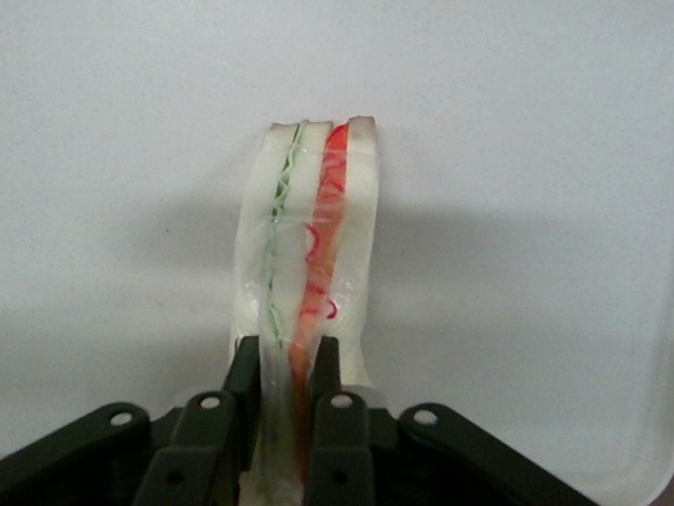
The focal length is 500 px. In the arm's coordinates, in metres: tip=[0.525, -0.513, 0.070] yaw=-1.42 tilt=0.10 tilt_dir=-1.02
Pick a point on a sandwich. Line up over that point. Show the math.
Sandwich: at (306, 237)
Where the gripper would land: (291, 363)
Error right in the image ≈ 0.006 m
Error up in the image ≈ 0.041 m
Image right, in the arm's axes = (cos(yaw), sin(yaw)) = (cos(-1.42), sin(-1.42)) = (0.150, -0.989)
Image up, in the arm's axes = (-sin(yaw), cos(yaw)) = (0.989, 0.150)
Move = error right × image right + error up × image up = 0.006 × (0.150, -0.989) + 0.041 × (0.989, 0.150) = (0.041, 0.000) m
New position = tip + move = (0.525, -0.513) + (0.041, 0.000) = (0.566, -0.513) m
Length of the move = √(0.041² + 0.000²) = 0.041 m
Lined up to begin with (within 0.02 m)? 0.041 ≥ 0.02, so no
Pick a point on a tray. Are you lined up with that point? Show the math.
Tray: at (82, 81)
Where the gripper would land: (291, 363)
Error right in the image ≈ -0.083 m
Error up in the image ≈ 0.098 m
Image right, in the arm's axes = (cos(yaw), sin(yaw)) = (cos(-1.42), sin(-1.42)) = (0.150, -0.989)
Image up, in the arm's axes = (-sin(yaw), cos(yaw)) = (0.989, 0.150)
Move = error right × image right + error up × image up = -0.083 × (0.150, -0.989) + 0.098 × (0.989, 0.150) = (0.084, 0.097) m
New position = tip + move = (0.525, -0.513) + (0.084, 0.097) = (0.609, -0.416) m
Length of the move = √(0.084² + 0.097²) = 0.128 m
Lined up (within 0.02 m)? 0.128 ≥ 0.02, so no
